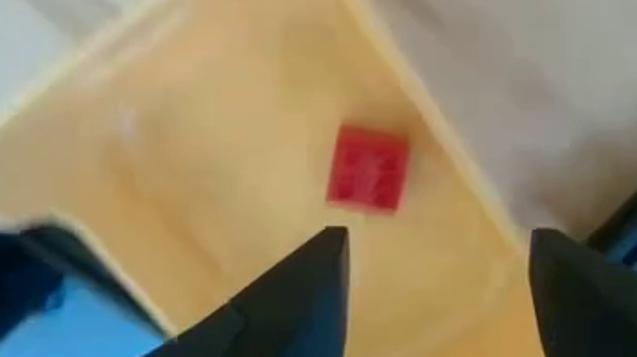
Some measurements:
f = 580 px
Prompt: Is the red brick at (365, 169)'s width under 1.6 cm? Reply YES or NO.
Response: NO

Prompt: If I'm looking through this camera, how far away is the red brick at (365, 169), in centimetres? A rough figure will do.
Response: 25

